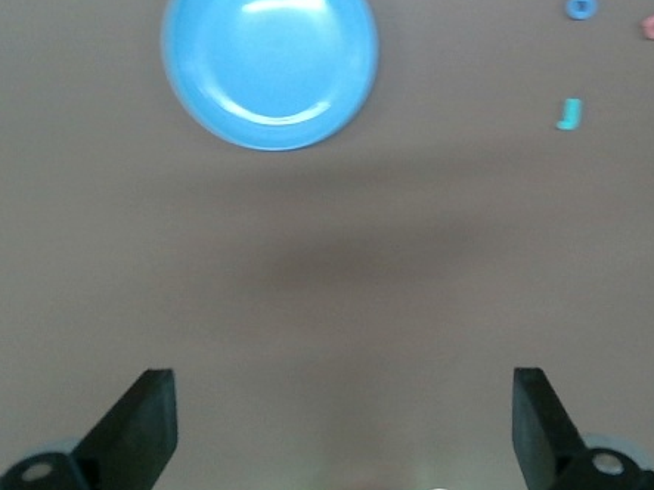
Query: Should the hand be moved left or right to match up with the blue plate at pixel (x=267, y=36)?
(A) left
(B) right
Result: A
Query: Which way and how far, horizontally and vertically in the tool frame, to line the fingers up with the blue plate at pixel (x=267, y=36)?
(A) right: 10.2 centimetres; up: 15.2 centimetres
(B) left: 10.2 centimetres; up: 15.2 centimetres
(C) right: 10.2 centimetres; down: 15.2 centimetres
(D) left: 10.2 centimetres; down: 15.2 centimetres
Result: B
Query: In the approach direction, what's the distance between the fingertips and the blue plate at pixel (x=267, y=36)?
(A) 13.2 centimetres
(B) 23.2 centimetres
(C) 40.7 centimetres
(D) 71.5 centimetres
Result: C
